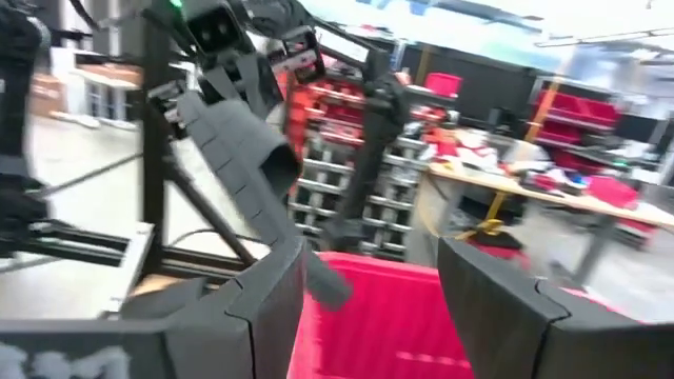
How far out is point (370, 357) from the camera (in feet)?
1.618

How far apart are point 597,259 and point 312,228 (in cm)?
211.8

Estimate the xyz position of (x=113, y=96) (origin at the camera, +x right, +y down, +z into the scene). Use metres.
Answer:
(-2.578, -1.087, 3.892)

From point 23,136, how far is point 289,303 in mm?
756

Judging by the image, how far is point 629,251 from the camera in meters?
3.455

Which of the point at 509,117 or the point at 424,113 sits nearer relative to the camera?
the point at 424,113

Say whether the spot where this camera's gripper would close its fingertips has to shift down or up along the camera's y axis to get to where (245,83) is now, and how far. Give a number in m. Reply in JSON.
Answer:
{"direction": "up", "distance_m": 0.117}

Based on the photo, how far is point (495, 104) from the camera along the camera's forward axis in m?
4.104

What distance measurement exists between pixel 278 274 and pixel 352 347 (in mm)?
459

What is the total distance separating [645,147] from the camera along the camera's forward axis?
3.650m

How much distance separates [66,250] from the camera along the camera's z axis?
0.634 metres

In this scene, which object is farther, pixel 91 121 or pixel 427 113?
pixel 91 121

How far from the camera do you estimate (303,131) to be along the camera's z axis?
2.285 metres

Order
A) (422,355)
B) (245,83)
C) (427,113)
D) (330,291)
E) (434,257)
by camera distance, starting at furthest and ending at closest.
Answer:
(434,257) → (427,113) → (422,355) → (245,83) → (330,291)

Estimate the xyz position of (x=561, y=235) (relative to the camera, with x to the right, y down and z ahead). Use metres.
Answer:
(2.267, 0.449, 3.437)

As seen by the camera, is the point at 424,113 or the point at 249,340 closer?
the point at 249,340

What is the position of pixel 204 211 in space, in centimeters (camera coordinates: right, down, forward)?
(-23.3, 3.5, 59.9)

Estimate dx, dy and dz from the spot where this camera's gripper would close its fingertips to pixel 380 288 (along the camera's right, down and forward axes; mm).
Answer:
(46, 111, 342)

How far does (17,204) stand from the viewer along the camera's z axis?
1.976ft

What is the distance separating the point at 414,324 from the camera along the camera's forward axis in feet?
1.551

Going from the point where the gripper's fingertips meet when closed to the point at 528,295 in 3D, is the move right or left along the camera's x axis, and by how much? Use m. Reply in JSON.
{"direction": "right", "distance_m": 0.027}

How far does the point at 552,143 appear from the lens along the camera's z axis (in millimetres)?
3954

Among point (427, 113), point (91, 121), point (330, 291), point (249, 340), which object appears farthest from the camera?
point (91, 121)

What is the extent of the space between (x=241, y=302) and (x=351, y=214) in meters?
0.561

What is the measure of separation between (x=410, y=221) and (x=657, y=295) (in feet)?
7.156

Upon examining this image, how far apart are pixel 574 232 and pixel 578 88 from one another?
184.2 centimetres

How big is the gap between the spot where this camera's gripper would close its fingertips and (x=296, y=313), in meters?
0.032
